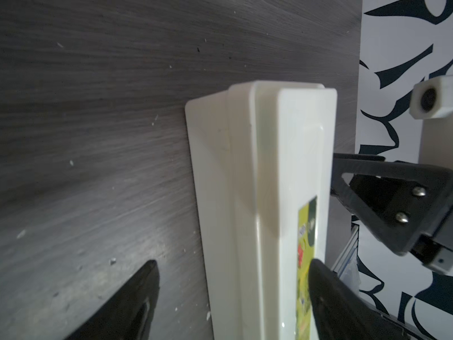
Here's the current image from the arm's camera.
**The yellow label near (307, 213): left or right of the hand?**
right

**What is the projected distance from the fingertips to the yellow label near (307, 213) along the approach direction?**
approx. 3.9 centimeters

